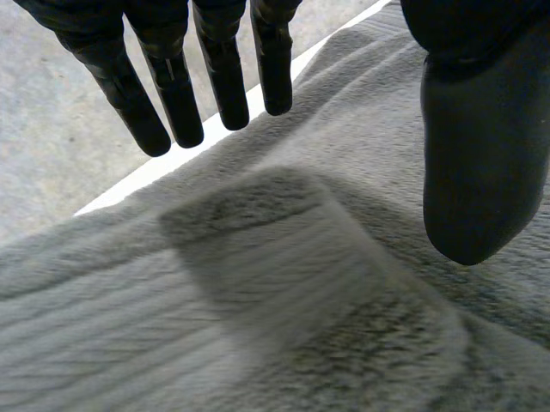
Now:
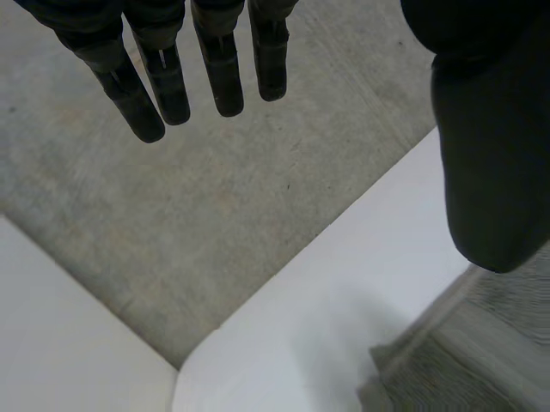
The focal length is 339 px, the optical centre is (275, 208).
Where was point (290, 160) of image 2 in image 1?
[73, 112]
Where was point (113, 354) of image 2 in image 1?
out of view
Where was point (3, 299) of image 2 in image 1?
out of view
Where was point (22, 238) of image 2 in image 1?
out of view
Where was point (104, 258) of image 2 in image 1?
out of view
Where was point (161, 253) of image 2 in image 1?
out of view
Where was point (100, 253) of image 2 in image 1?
out of view
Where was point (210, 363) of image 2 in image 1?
out of view
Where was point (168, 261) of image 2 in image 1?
out of view
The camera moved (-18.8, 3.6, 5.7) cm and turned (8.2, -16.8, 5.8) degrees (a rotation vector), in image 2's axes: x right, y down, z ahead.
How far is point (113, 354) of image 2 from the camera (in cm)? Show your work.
In image 1: out of view, so can't triangulate
Estimated depth ≈ 47.2 cm
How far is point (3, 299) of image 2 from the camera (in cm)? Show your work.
In image 1: out of view, so can't triangulate
Estimated depth ≈ 38.6 cm
